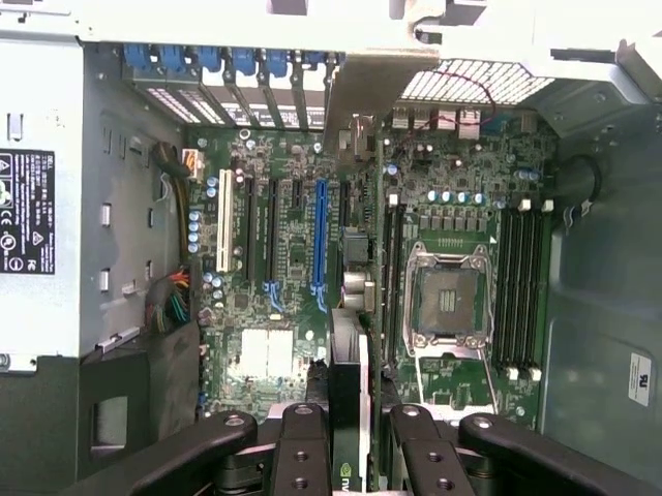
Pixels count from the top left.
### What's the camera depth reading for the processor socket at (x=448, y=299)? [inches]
I'd estimate 14.3 inches.

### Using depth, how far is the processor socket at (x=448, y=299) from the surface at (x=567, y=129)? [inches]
Just about 6.4 inches.

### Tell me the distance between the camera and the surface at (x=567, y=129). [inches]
About 11.7 inches from the camera.

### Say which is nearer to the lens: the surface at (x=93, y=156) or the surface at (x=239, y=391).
The nearer one is the surface at (x=93, y=156).

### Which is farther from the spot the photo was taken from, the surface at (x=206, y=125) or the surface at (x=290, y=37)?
It would be the surface at (x=206, y=125).

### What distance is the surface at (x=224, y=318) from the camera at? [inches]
I'd estimate 14.2 inches.

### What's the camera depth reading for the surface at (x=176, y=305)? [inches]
12.7 inches.

